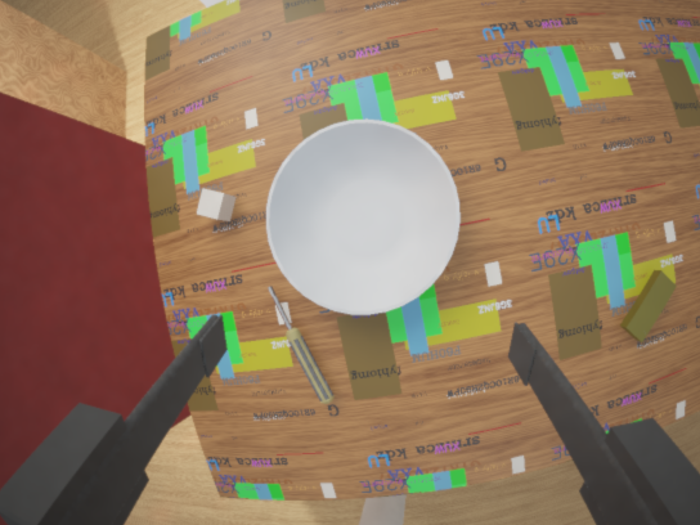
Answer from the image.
the screwdriver located at x=305, y=357 z distance from camera ... 13.7 inches
3D distance between pixel x=185, y=103 and pixel x=80, y=1 ... 68.8 inches
the block located at x=649, y=305 camera range ... 11.2 inches
pixel x=80, y=1 z distance from camera ... 47.4 inches
